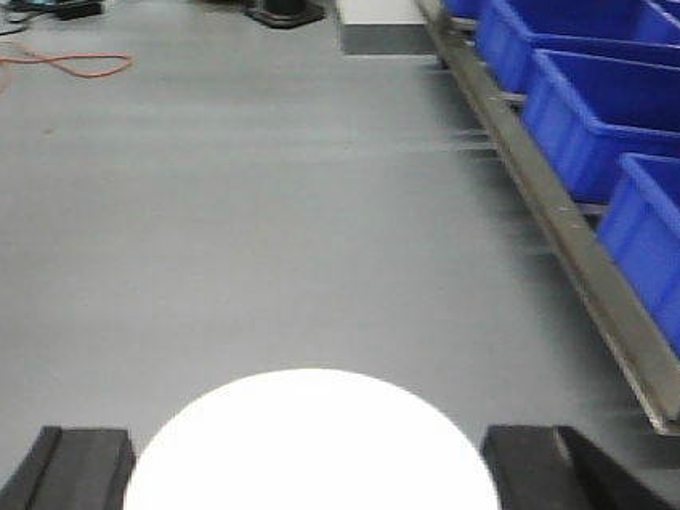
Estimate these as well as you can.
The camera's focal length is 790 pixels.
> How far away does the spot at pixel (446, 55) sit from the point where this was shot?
approx. 7.2 feet
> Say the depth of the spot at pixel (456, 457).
approx. 0.4 feet
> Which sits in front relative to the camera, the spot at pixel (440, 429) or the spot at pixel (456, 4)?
the spot at pixel (440, 429)
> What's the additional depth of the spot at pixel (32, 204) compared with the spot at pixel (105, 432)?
approx. 6.1 feet
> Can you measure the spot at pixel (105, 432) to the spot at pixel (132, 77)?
approx. 8.5 feet
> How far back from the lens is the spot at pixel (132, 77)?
approx. 8.4 feet
